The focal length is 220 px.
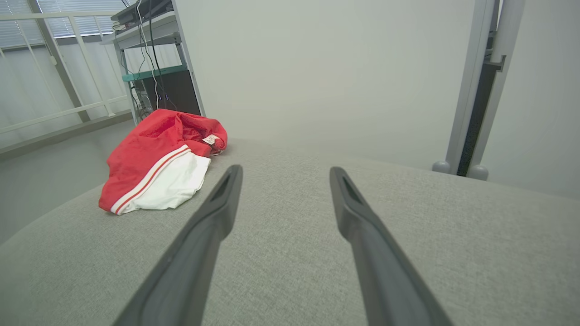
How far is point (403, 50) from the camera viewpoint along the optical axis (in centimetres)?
55.5

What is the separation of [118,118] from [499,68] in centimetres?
224.1

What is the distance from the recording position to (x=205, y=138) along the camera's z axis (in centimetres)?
47.3

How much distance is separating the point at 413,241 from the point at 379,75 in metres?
0.543

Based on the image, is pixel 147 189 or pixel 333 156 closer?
pixel 147 189

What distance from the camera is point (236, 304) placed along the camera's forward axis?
181 mm

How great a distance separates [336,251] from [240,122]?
92.6 cm

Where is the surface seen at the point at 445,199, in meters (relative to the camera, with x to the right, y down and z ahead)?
(0.186, 0.024, 0.269)

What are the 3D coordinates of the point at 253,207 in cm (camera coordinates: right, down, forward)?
(-5.0, 3.6, 29.0)

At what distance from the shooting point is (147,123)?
0.426 meters

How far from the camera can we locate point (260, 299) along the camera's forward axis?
182 millimetres

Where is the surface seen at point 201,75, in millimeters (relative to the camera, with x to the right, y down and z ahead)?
(-427, -492, 1045)

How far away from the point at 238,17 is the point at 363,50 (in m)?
0.481

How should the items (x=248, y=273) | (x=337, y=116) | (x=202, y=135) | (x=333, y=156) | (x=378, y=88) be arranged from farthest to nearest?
(x=337, y=116) > (x=378, y=88) > (x=202, y=135) > (x=333, y=156) > (x=248, y=273)

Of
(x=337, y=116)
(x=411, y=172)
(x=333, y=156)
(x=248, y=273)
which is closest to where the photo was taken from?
(x=248, y=273)

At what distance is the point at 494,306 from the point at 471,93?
1.814 ft

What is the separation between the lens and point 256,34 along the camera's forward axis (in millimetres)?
776

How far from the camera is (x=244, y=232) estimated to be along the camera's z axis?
0.252m

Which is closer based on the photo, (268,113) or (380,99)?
(380,99)

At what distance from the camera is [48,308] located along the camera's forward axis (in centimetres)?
20.0

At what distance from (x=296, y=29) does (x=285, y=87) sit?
0.183 m

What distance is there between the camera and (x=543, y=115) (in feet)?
1.534

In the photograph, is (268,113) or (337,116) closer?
(337,116)
